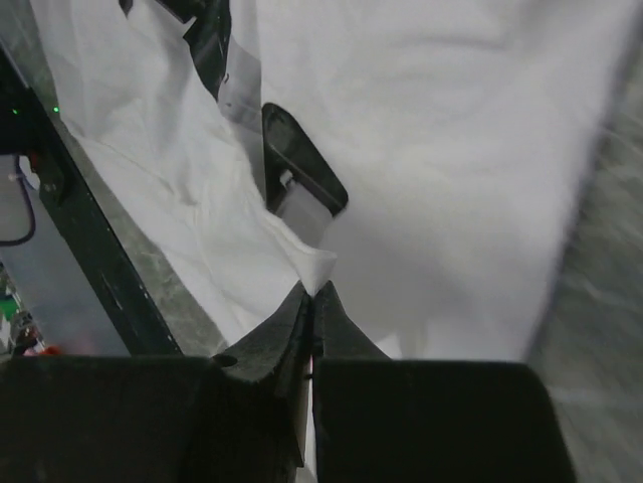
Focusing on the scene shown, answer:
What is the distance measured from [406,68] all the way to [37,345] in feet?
2.992

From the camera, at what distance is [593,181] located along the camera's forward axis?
152 millimetres

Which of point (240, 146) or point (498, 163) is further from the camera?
point (240, 146)

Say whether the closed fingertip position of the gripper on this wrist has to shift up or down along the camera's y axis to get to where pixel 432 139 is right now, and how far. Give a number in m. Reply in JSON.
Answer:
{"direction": "up", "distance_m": 0.065}

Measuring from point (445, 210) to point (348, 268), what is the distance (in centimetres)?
7.3

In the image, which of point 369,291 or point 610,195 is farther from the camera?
point 369,291

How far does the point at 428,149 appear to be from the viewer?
0.188m

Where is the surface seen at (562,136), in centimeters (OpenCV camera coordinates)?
(9.1, -4.0, 15.4)

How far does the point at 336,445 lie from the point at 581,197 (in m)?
0.165

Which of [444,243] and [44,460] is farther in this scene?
[444,243]

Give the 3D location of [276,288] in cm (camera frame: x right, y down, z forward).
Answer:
(-3.5, 3.2, 26.2)

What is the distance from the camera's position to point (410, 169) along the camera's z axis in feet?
0.646

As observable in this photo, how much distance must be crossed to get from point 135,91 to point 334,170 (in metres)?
0.193

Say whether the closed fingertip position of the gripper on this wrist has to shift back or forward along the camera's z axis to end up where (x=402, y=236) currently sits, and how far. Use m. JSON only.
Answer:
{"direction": "forward", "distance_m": 0.062}

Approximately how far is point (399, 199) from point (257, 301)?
0.421 feet

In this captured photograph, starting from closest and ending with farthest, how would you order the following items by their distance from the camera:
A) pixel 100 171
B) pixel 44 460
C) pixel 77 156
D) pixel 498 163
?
pixel 44 460 → pixel 498 163 → pixel 100 171 → pixel 77 156

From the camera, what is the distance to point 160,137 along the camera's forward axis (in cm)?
30.7

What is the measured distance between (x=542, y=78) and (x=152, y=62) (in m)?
0.249

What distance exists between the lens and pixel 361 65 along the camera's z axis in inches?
7.70

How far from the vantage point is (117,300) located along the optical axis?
0.464 metres

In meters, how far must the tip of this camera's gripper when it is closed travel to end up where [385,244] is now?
0.080

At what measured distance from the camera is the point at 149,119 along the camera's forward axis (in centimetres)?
30.0

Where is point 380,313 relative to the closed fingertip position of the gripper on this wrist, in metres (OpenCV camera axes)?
(0.036, 0.026, 0.087)

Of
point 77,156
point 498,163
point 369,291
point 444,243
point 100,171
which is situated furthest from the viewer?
point 77,156

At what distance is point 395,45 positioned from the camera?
0.182 m

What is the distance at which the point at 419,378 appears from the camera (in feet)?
0.107

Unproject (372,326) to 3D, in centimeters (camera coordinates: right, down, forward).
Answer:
(2.6, 5.4, 24.3)
